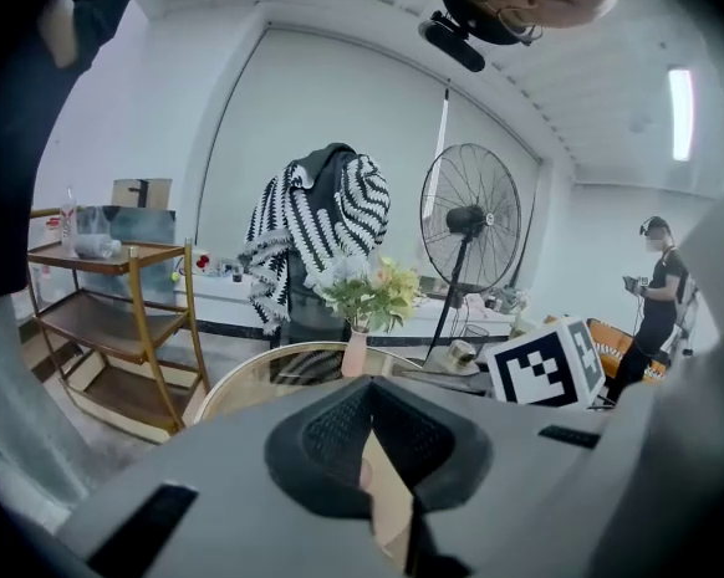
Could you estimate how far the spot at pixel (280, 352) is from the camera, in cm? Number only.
49.9

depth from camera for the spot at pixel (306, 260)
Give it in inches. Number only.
27.6

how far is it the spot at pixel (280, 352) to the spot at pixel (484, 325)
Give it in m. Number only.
1.986

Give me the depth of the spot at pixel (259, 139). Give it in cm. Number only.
99.8

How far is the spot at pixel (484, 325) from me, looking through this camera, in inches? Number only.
69.2

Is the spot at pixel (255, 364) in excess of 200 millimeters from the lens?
Yep.

